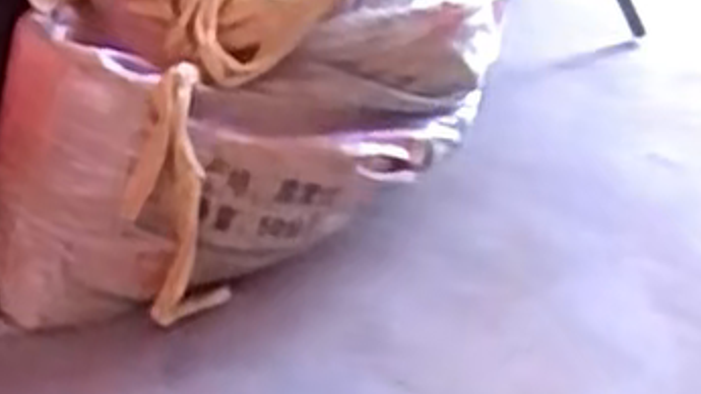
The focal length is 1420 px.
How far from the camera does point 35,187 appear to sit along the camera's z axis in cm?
118.7

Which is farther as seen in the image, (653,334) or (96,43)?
(653,334)

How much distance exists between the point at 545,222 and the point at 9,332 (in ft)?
1.733

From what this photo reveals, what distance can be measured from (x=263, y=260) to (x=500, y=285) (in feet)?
0.741

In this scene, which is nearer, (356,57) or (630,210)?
(356,57)

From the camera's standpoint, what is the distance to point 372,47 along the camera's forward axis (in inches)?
49.06

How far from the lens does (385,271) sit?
1.305 meters

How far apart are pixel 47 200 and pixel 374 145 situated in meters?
0.291

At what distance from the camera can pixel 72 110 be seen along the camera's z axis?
3.780 feet

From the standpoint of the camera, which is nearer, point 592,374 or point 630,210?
point 592,374

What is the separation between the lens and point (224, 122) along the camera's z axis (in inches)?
47.68

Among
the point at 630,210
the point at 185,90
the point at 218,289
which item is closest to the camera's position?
the point at 185,90

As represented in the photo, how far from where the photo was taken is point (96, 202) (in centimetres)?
116.6

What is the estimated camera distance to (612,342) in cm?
128.4

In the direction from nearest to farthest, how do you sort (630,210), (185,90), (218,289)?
(185,90)
(218,289)
(630,210)

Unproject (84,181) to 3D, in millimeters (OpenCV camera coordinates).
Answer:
(-220, -12, 1162)

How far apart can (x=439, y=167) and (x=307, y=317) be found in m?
0.194

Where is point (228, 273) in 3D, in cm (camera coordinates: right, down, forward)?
(-10.7, 6.7, 124.7)

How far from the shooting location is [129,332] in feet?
3.949

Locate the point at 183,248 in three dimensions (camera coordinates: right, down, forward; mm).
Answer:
(-138, 43, 1173)

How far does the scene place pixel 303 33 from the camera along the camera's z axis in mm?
1232

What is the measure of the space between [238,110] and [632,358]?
16.10 inches

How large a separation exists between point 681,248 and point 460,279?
0.809 feet
